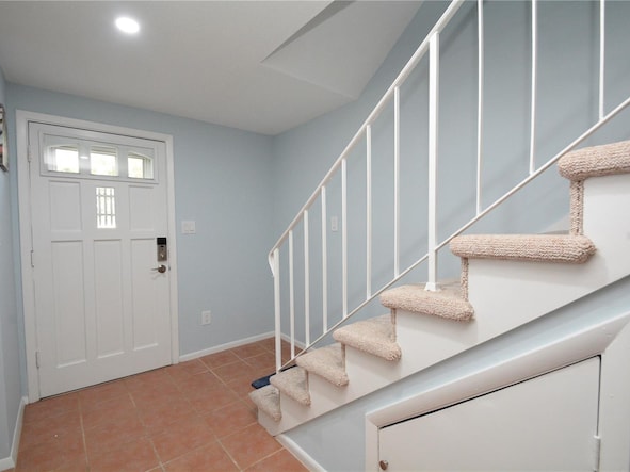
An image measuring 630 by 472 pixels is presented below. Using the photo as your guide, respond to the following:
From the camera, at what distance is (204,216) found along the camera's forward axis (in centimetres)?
299

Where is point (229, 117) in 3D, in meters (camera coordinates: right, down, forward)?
(-0.81, -1.14, 2.86)

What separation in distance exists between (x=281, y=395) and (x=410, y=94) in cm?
211

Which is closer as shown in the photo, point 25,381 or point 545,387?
point 545,387

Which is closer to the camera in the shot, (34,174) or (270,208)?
(34,174)

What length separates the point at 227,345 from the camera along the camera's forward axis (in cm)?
317

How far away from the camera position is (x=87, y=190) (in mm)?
2432

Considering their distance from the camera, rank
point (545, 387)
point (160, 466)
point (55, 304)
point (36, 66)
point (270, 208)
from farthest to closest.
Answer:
1. point (270, 208)
2. point (55, 304)
3. point (36, 66)
4. point (160, 466)
5. point (545, 387)

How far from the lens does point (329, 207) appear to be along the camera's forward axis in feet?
8.92

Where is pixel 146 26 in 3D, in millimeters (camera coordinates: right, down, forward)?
(-899, -1125, 1611)

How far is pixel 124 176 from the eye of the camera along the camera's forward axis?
2584 millimetres

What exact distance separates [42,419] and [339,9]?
3.35m

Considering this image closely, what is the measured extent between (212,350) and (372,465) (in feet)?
7.32

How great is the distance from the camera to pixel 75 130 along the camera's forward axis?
94.1 inches

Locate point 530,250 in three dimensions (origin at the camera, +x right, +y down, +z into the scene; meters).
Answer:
(0.55, 0.04, 0.73)

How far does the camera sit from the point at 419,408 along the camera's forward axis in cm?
106

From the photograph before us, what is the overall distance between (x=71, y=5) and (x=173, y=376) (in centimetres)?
262

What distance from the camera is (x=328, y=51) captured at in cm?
208

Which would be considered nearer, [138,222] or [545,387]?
[545,387]

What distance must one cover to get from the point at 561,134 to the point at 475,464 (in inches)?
59.4

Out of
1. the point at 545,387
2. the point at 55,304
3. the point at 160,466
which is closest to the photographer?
the point at 545,387

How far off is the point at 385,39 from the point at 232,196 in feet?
6.56

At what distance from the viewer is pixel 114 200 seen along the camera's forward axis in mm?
2543
